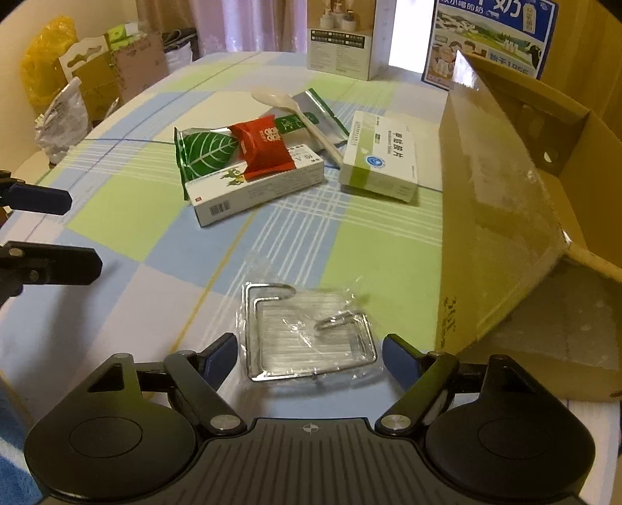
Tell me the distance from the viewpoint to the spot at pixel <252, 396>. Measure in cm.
15.3 centimeters
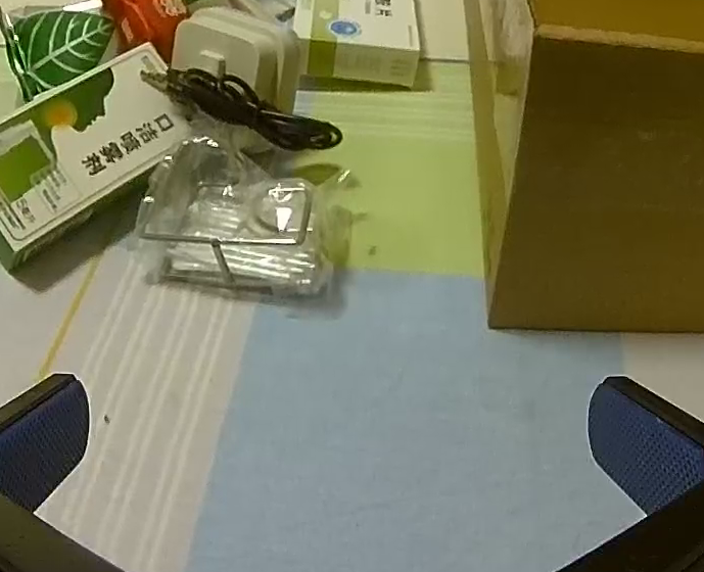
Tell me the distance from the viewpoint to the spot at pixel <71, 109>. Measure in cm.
30.6 centimeters
